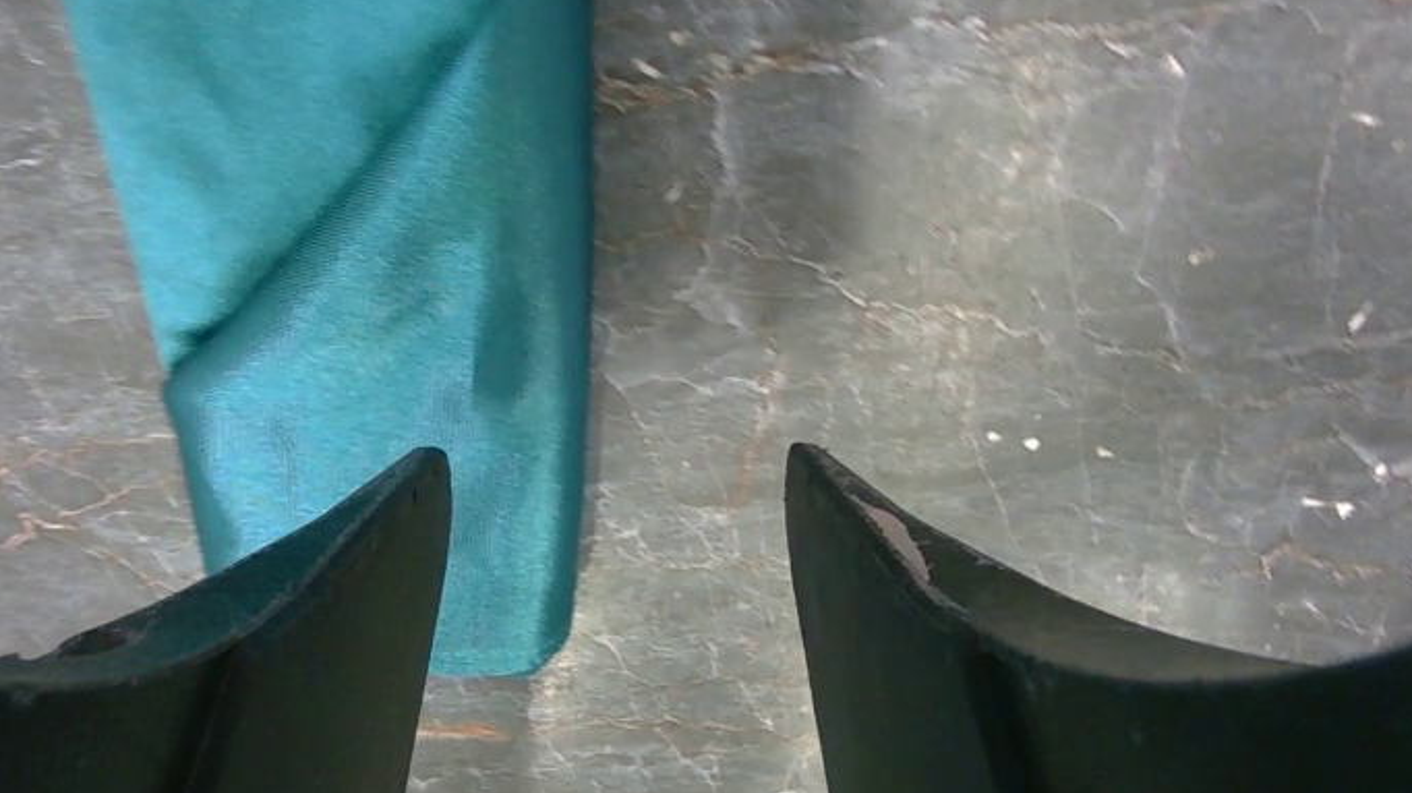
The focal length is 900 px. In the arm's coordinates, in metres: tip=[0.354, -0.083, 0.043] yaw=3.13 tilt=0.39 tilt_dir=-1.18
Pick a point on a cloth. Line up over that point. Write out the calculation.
Cloth: pixel (334, 3)
Where the gripper would land: (640, 371)
Gap right in the image ~ -0.050 m
Gap up in the image ~ 0.067 m
Image right, in the arm's axes = (cos(yaw), sin(yaw)) = (cos(3.13), sin(3.13)) = (-1.000, 0.012)
Image up, in the arm's axes = (-sin(yaw), cos(yaw)) = (-0.012, -1.000)
Move = gap right * image right + gap up * image up = -0.050 * (-1.000, 0.012) + 0.067 * (-0.012, -1.000) = (0.049, -0.068) m
New position = tip + move = (0.354, -0.083) + (0.049, -0.068) = (0.403, -0.151) m
Distance to move = sqrt(0.049**2 + (-0.068)**2) = 0.084 m
Lined up before moving (within 0.02 m)? 0.084 >= 0.02, so no
